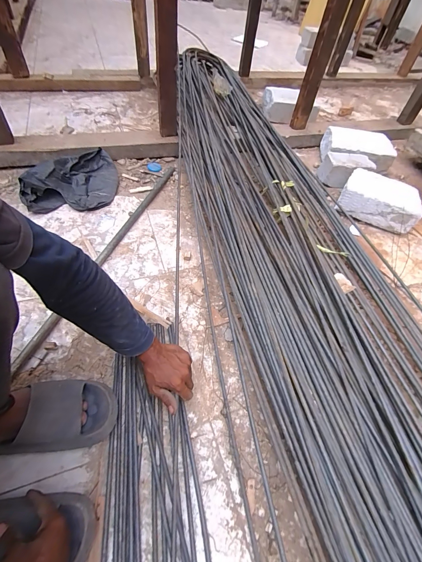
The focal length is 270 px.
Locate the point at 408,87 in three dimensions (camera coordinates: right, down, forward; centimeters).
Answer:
(151.1, -148.4, 206.9)

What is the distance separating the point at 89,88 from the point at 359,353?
1.879m

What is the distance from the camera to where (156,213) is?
3.069 feet

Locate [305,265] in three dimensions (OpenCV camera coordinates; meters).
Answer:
(0.246, -0.041, 0.707)

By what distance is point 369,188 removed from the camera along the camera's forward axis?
3.072ft

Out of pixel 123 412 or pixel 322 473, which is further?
pixel 123 412

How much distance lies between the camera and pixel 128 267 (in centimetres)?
78.3

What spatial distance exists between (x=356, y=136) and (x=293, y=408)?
4.146ft

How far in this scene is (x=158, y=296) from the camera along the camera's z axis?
73.2 centimetres

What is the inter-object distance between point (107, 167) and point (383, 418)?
1.133m

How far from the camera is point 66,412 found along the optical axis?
0.486 m

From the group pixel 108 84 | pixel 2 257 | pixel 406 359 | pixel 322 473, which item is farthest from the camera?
pixel 108 84

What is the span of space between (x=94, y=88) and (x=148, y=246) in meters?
1.310

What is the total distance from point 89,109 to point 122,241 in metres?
1.013

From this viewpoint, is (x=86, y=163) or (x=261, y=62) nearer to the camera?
(x=86, y=163)

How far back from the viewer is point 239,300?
66.6 centimetres

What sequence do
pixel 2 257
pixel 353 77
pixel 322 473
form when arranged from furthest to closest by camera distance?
pixel 353 77
pixel 322 473
pixel 2 257

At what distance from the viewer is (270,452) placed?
21.06 inches

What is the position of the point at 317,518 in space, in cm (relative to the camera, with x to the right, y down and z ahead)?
(16.7, 37.5, 42.6)

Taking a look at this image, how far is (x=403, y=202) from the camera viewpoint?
0.907m

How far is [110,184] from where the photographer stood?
1.010 m

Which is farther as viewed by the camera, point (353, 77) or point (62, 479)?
point (353, 77)

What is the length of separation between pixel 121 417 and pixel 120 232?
0.532 meters
